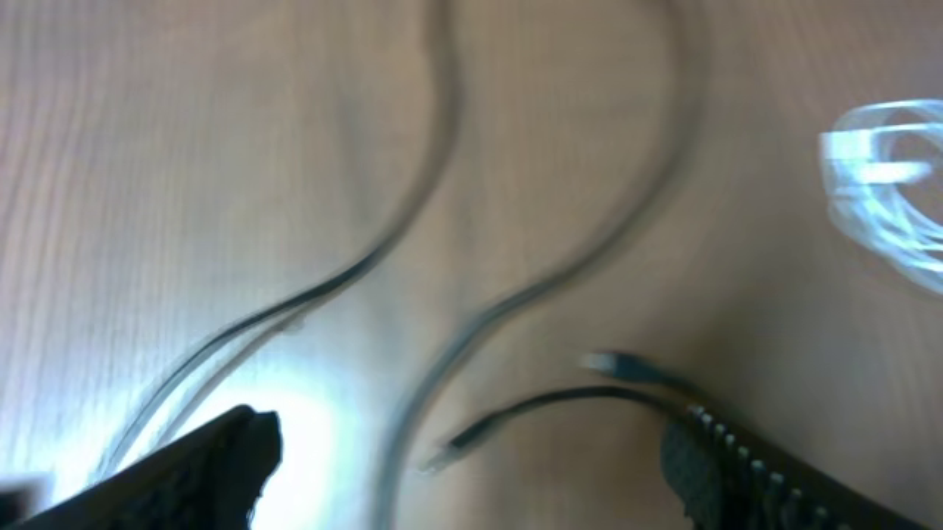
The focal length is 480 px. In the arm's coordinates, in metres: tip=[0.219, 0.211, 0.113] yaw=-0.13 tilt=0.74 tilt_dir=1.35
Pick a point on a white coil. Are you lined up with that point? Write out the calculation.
White coil: pixel (875, 215)
Going straight down, the gripper lands at: (448, 416)
Gap right in the image ≈ 0.227 m
Gap up in the image ≈ 0.105 m
Image right, in the arm's axes = (cos(yaw), sin(yaw)) = (cos(-0.13), sin(-0.13)) = (0.992, -0.130)
Image up, in the arm's axes = (-sin(yaw), cos(yaw)) = (0.130, 0.992)
Move = gap right · image right + gap up · image up = 0.227 · (0.992, -0.130) + 0.105 · (0.130, 0.992) = (0.239, 0.075) m
Goal = tip + move = (0.219, 0.211) + (0.239, 0.075) = (0.458, 0.286) m
Distance to move = √(0.239² + 0.075²) = 0.250 m
Lined up (within 0.02 m)? 0.250 ≥ 0.02, so no
